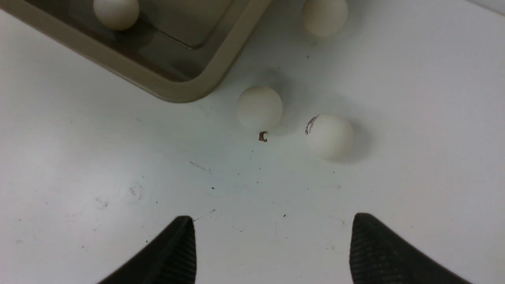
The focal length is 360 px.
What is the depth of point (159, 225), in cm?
31.5
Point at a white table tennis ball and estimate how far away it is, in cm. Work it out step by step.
Position in the image: (116, 12)
Edges: (96, 15), (138, 15)
Size in the image = 138 − 96 = 42 px
Real size ≈ 3.7 cm
Depth = focal length × real size / size in the image = 360 × 3.7 / 42 = 31.7 cm
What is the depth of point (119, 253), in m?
0.314
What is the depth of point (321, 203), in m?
0.307
